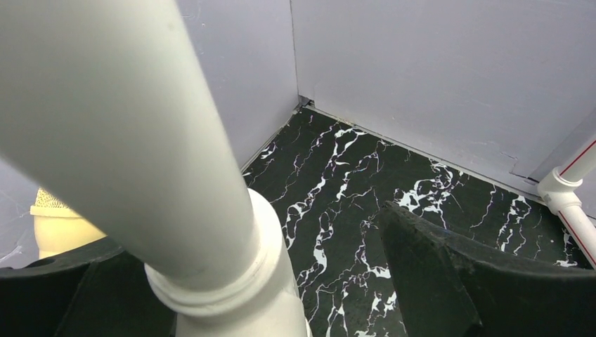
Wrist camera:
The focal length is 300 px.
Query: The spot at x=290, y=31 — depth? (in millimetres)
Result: 496 millimetres.
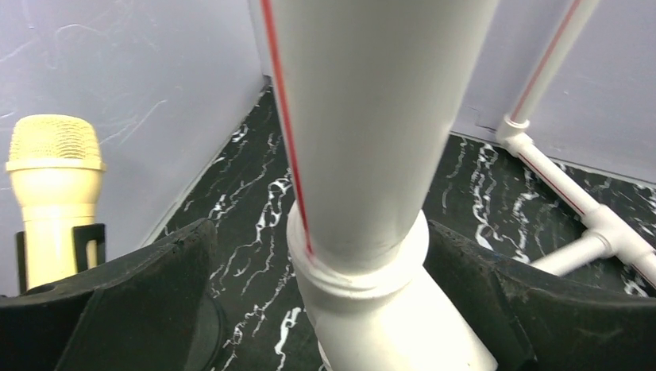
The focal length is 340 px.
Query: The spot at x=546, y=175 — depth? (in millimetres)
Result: 463 millimetres.
